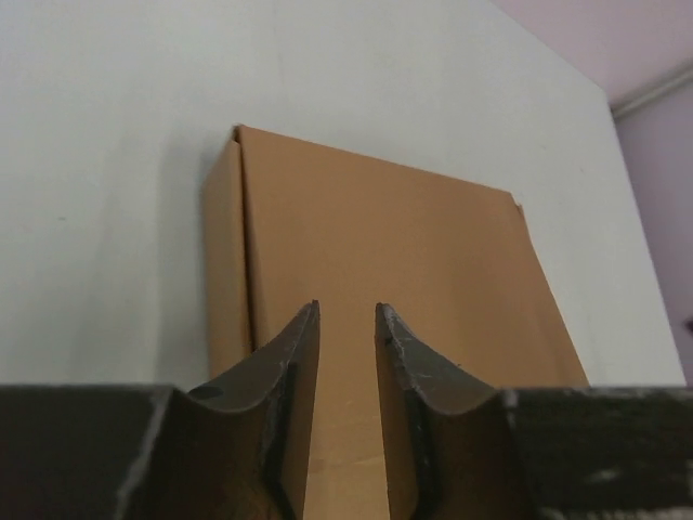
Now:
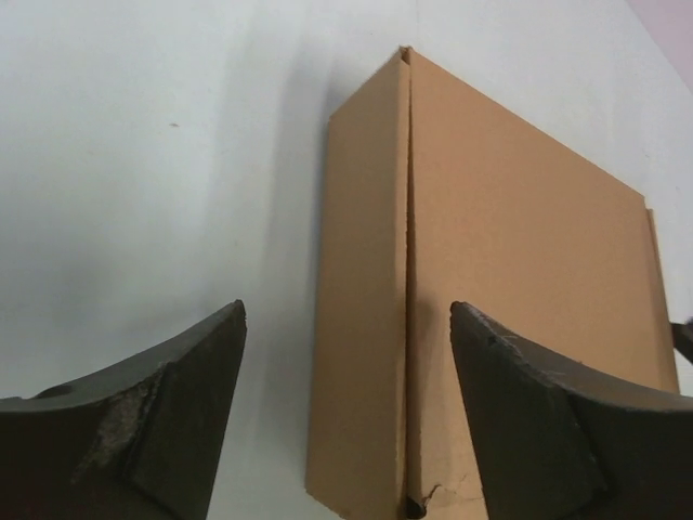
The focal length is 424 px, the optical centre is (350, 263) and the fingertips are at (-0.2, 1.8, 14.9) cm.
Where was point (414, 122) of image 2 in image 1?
[247, 185]
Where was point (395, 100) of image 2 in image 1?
[229, 175]
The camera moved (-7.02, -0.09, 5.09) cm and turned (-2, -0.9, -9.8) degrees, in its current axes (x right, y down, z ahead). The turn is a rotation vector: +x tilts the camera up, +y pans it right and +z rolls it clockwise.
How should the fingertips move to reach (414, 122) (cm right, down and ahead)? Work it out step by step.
In image 1: (247, 185)
Lens distortion: small
Corrected for the turn = (247, 185) rotated by (2, 0.9, 9.8) degrees = (269, 154)
Shift in x = 269 − 414 = -145 px
Pixels from centre = 269 − 350 = -81 px
Depth = (focal length × move right − pixels from centre × move ahead) ÷ shift = (424 × (-7.02) − (-81) × 5.09) ÷ (-145) = (-2976.48 − (-412.29)) ÷ (-145) = -2564.19 ÷ (-145) = 17.7 cm
Right of the camera = (x − centre x) × depth ÷ focal length = (414 − 350) × 17.7 ÷ 424 = 2.7 cm
Down from the camera = (y − centre y) × depth ÷ focal length = (122 − 263) × 17.7 ÷ 424 = -5.9 cm
From the fingertips = (right, down, depth) − fingertips = (2.7, -5.9, 17.7) − (-0.2, 1.8, 14.9) = (2.9, -7.7, 2.8) cm
Between the fingers? no
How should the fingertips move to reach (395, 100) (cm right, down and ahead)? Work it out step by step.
In image 1: (229, 175)
Lens distortion: small
Corrected for the turn = (229, 175) rotated by (2, 0.9, 9.8) degrees = (253, 141)
Shift in x = 253 − 395 = -142 px
Pixels from centre = 253 − 350 = -97 px
Depth = (focal length × move right − pixels from centre × move ahead) ÷ shift = (424 × (-7.02) − (-97) × 5.09) ÷ (-142) = (-2976.48 − (-493.73)) ÷ (-142) = -2482.75 ÷ (-142) = 17.5 cm
Right of the camera = (x − centre x) × depth ÷ focal length = (395 − 350) × 17.5 ÷ 424 = 1.9 cm
Down from the camera = (y − centre y) × depth ÷ focal length = (100 − 263) × 17.5 ÷ 424 = -6.7 cm
From the fingertips = (right, down, depth) − fingertips = (1.9, -6.7, 17.5) − (-0.2, 1.8, 14.9) = (2.1, -8.5, 2.6) cm
Between the fingers? no
